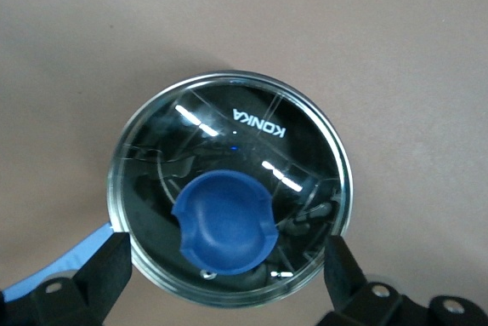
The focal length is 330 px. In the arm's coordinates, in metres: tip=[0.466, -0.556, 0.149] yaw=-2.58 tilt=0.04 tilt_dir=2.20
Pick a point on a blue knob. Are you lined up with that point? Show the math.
Blue knob: pixel (227, 220)
Going straight down, the gripper lands at: (230, 235)
Error right in the picture: about -0.001 m
Error up in the picture: about 0.008 m
Picture right, in the arm's axes = (cos(yaw), sin(yaw)) = (cos(-2.58), sin(-2.58)) = (-0.846, -0.533)
Picture up, in the arm's axes = (-sin(yaw), cos(yaw)) = (0.533, -0.846)
Move = error right * picture right + error up * picture up = -0.001 * (-0.846, -0.533) + 0.008 * (0.533, -0.846) = (0.005, -0.006) m
Goal = tip + move = (0.466, -0.556) + (0.005, -0.006) = (0.471, -0.562) m
Distance to move = sqrt(0.005^2 + (-0.006)^2) = 0.008 m
Lined up (within 0.02 m)? 0.008 < 0.02, so yes
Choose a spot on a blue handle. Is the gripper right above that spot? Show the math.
Blue handle: pixel (59, 267)
Going straight down, the gripper lands at: (230, 235)
Error right in the picture: about -0.127 m
Error up in the picture: about -0.046 m
Picture right, in the arm's axes = (cos(yaw), sin(yaw)) = (cos(-2.58), sin(-2.58)) = (-0.846, -0.533)
Picture up, in the arm's axes = (-sin(yaw), cos(yaw)) = (0.533, -0.846)
Move = error right * picture right + error up * picture up = -0.127 * (-0.846, -0.533) + (-0.046) * (0.533, -0.846) = (0.083, 0.107) m
Goal = tip + move = (0.466, -0.556) + (0.083, 0.107) = (0.549, -0.449) m
Distance to move = sqrt(0.083^2 + 0.107^2) = 0.135 m
Lined up (within 0.02 m)? 0.135 >= 0.02, so no
